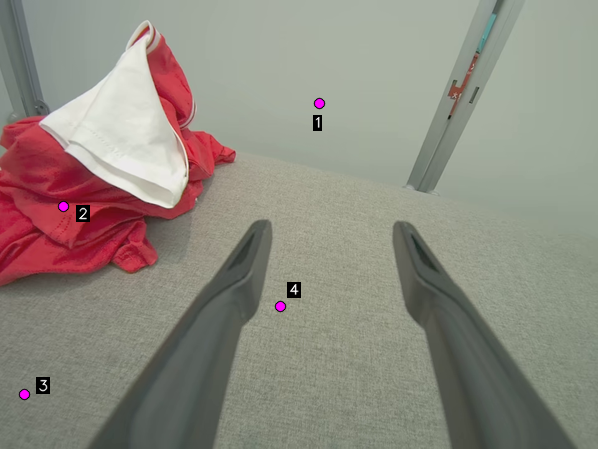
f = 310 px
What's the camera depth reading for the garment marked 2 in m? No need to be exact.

In this image, the depth of the garment marked 2 is roughly 0.22m.

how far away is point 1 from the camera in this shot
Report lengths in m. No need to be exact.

The distance between the lens and point 1 is 0.68m.

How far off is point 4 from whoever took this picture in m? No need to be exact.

The distance from the camera to point 4 is 0.24m.

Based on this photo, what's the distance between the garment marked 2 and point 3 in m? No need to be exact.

The direct distance between the garment marked 2 and point 3 works out to 0.12m.

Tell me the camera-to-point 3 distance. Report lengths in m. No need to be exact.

From the lens, point 3 is about 0.18m away.

